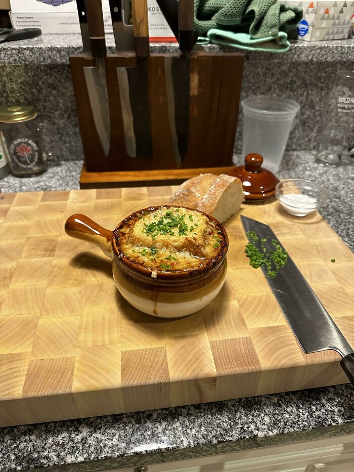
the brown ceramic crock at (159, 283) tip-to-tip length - 191 mm
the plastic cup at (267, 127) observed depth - 878 mm
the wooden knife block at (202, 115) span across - 282 mm
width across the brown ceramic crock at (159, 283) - 128 mm
